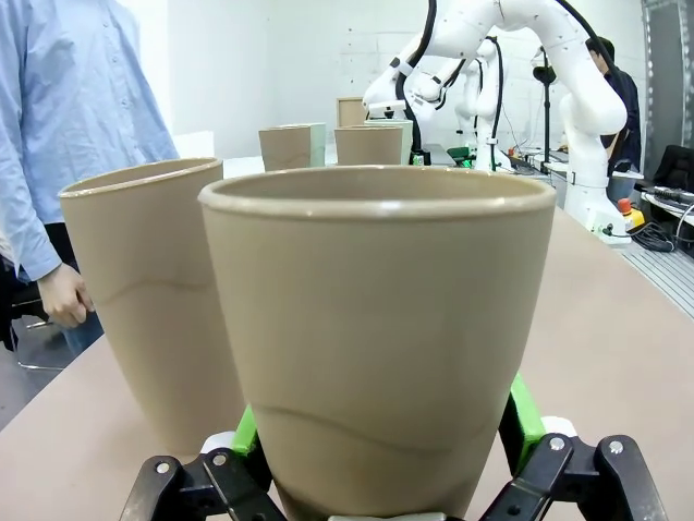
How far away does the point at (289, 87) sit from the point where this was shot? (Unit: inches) Around 135 in.
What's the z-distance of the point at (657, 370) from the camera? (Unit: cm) Around 25 cm.
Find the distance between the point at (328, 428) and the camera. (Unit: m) Around 0.07 m.
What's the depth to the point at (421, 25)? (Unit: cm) Around 314 cm.
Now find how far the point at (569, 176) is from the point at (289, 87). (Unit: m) Around 3.09 m.
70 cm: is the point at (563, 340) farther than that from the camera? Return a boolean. False
